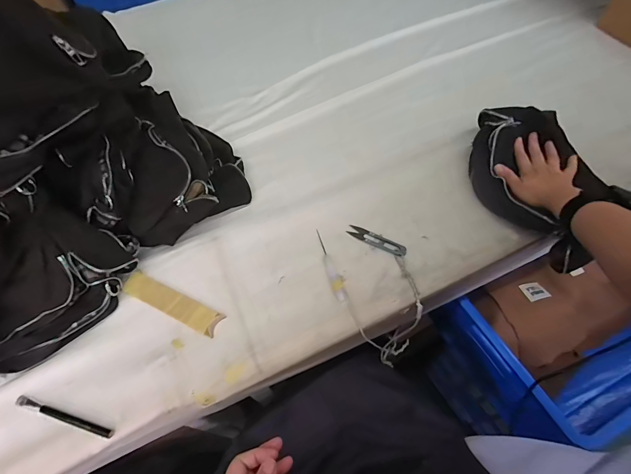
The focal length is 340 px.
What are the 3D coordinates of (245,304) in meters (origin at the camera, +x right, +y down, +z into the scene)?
(-0.106, 0.101, 0.513)

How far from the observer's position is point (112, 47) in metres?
0.590

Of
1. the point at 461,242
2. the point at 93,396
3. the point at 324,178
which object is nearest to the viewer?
the point at 93,396

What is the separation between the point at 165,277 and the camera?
55.0 cm

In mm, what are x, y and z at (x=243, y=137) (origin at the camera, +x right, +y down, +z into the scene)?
(-149, -205, 702)

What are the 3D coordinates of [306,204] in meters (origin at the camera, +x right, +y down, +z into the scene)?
(-0.017, -0.059, 0.629)

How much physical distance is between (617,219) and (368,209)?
0.341 m

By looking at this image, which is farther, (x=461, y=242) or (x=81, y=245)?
(x=461, y=242)

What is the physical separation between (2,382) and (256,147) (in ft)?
1.801

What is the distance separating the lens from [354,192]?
63.9 cm

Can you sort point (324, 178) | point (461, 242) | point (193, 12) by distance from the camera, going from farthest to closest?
point (193, 12)
point (324, 178)
point (461, 242)

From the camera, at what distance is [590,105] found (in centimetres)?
95.6

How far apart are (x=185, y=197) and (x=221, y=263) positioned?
0.120m

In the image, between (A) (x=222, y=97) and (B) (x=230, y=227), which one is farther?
(A) (x=222, y=97)

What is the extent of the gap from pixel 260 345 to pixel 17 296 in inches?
14.15

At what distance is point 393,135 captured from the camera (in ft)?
2.345

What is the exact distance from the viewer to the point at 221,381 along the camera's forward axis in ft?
1.511

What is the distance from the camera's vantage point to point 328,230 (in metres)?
0.591

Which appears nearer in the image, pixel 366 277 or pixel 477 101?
pixel 366 277

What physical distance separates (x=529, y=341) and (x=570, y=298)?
12.9 centimetres

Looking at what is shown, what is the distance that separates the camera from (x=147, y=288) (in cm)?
53.8

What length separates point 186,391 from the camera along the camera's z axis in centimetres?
45.2

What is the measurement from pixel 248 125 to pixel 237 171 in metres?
0.150
